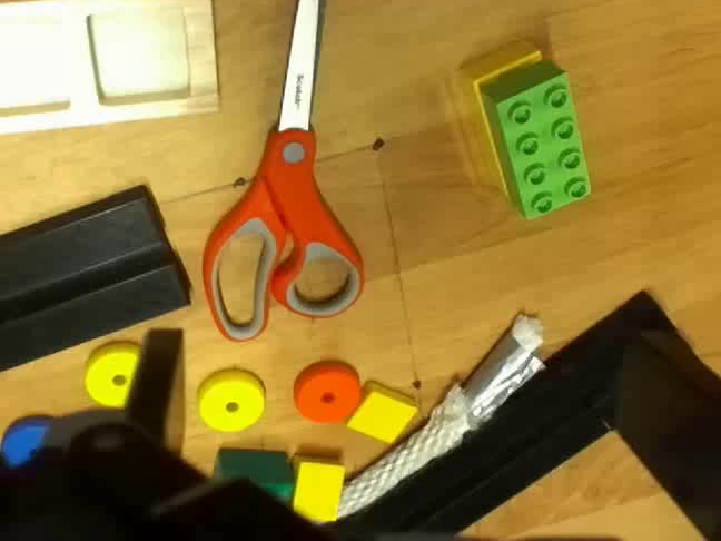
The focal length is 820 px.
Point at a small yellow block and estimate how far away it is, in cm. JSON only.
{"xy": [385, 412], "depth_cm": 46.0}
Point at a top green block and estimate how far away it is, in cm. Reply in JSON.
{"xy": [529, 100], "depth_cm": 34.3}
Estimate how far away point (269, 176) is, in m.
0.378
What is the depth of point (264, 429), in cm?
46.8
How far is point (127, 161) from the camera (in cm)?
37.5
